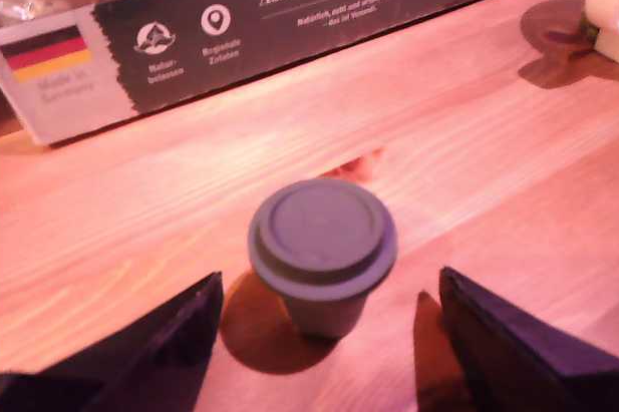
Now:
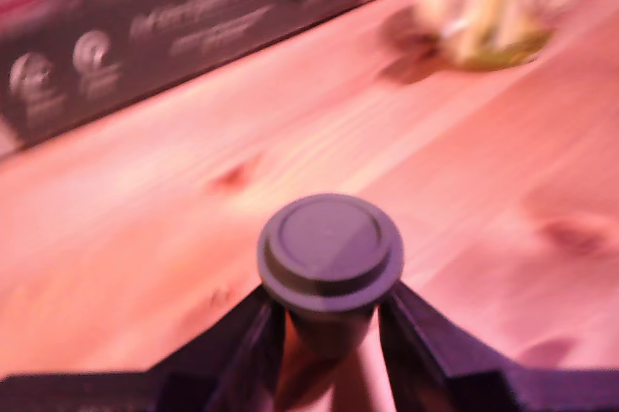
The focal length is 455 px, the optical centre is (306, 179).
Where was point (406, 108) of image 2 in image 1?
[555, 113]
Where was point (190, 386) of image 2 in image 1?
on the gripper
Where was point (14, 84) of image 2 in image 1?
[137, 53]
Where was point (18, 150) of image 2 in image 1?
[132, 120]
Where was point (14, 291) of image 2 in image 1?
[119, 266]
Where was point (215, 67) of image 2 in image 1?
[333, 52]
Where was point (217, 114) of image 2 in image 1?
[334, 102]
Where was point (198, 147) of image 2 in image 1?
[312, 136]
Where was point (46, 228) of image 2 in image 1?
[155, 204]
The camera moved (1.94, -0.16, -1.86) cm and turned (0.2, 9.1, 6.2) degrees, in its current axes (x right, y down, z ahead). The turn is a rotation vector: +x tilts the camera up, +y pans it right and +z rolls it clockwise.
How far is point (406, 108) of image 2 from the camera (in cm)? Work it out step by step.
In image 1: (555, 113)
Lens distortion: small
Without the rotation = (555, 113) rotated by (-0.2, -9.1, -6.2) degrees = (460, 98)
Parallax in x = 460 - 406 = 54 px
Pixels from centre = 460 - 306 = 154 px
Depth = (focal length * move right - pixels from centre * move ahead) / parallax = (455 * 1.94 - 154 * (-1.86)) / 54 = (882.7 - (-286.44)) / 54 = 1169.14 / 54 = 21.7 cm
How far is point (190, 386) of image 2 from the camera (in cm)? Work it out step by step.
In image 1: it moves with the camera, so can't triangulate
Depth by eye ≈ 6.5 cm
